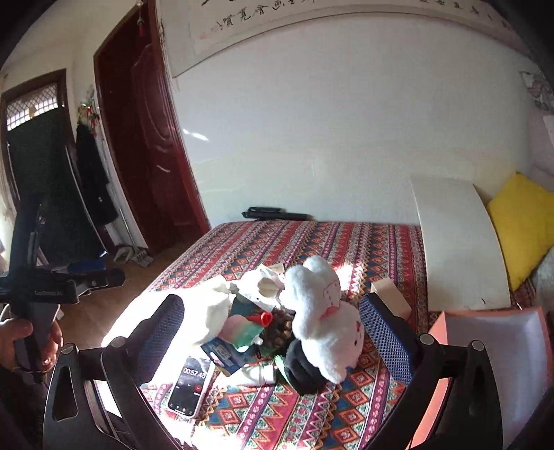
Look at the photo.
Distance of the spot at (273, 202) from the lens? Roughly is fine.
~101 centimeters

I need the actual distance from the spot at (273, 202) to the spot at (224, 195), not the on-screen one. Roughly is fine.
~29 centimeters

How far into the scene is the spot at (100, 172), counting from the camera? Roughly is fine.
~167 centimeters

